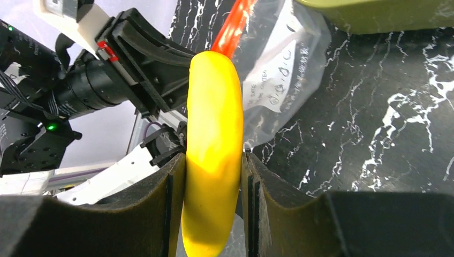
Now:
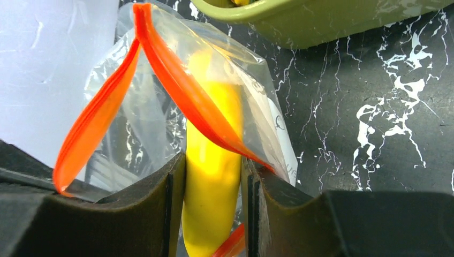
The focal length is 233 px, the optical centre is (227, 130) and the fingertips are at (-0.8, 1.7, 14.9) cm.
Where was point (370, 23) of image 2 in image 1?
[425, 24]
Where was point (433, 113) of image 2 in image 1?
[453, 111]
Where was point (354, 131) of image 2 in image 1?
[381, 113]
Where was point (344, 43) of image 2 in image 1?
[397, 35]
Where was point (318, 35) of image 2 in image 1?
[375, 25]
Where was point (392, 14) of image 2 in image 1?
[448, 19]
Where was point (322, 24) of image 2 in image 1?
[382, 15]
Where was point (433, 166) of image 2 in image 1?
[438, 152]
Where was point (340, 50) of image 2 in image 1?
[391, 41]
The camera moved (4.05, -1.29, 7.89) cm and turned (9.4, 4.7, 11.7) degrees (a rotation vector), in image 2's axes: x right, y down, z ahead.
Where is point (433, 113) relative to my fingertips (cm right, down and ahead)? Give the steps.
In image 1: (453, 111)
Lens distortion: small
With the camera's turn undone = (453, 111) rotated by (-9.4, -4.7, -11.7) degrees = (412, 109)
Disparity in x = 412 - 433 = -21 px
Pixels from centre = 412 - 227 = 185 px
Depth = (focal length × move right - pixels from centre × move ahead) / disparity = (233 × 4.05 - 185 × 7.89) / (-21) = (943.65 - 1459.65) / (-21) = -516 / (-21) = 24.6 cm
Right of the camera ≈ 22.2 cm
Down from the camera ≈ -1.8 cm
Offset = (right, down, depth) - fingertips = (22.2, -1.8, 24.6) - (-0.8, 1.7, 14.9) = (23.0, -3.5, 9.7) cm
If I closed now, would that point be between the fingertips? no
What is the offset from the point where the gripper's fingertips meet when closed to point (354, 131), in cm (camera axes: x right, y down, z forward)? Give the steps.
In image 1: (381, 113)
Lens distortion: small
With the camera's turn undone = (381, 113) rotated by (-9.4, -4.7, -11.7) degrees = (351, 124)
Disparity in y = 124 - 131 = -7 px, too small to triangulate
Estimated depth ≈ 28.8 cm
Right of the camera = (x - centre x) × depth / focal length = (354 - 227) × 28.8 / 233 = 15.7 cm
Down from the camera = (y - centre y) × depth / focal length = (131 - 130) × 28.8 / 233 = 0.1 cm
Offset = (right, down, depth) - fingertips = (15.7, 0.1, 28.8) - (-0.8, 1.7, 14.9) = (16.5, -1.6, 13.9) cm
If I closed now, would that point be between the fingertips? no
